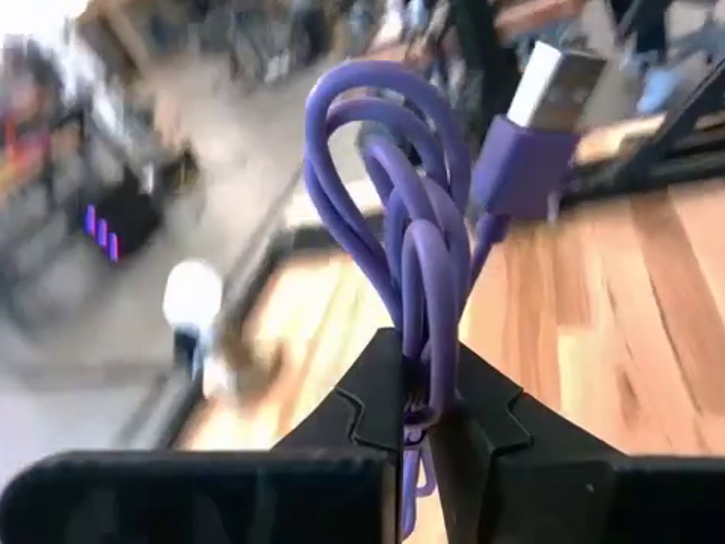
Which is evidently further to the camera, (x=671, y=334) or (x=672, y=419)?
(x=671, y=334)

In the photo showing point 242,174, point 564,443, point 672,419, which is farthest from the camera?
point 242,174

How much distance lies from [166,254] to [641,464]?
153.06 inches

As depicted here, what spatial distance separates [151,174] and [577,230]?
4596mm

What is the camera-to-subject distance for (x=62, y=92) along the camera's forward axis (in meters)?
4.043

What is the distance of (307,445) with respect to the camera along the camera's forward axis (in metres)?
0.060

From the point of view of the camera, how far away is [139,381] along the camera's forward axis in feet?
7.967

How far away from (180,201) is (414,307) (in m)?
4.699

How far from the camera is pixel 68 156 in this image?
12.893ft

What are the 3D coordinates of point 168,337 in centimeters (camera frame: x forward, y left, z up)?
(265.9, 105.3, -35.8)

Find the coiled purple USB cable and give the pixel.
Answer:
(402, 212)

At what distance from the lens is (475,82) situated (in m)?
0.536

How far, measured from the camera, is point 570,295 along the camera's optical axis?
506 millimetres

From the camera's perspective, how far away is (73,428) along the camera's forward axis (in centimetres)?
231.5

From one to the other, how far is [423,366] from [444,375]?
0.011 meters

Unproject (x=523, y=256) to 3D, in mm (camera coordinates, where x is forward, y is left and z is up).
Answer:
(585, -193, 19)

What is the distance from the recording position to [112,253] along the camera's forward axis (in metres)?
3.699

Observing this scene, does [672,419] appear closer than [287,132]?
Yes
